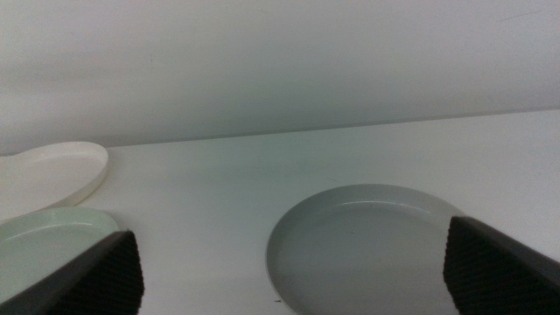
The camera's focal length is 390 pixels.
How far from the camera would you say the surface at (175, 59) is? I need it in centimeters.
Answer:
approx. 60.1 cm
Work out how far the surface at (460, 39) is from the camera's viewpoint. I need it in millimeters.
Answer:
approx. 578 mm
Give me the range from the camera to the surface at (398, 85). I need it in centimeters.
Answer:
approx. 61.6 cm
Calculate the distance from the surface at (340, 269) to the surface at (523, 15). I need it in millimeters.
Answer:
approx. 470 mm
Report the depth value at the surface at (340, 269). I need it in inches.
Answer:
approx. 13.5 in
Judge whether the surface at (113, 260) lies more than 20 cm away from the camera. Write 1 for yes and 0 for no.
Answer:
0
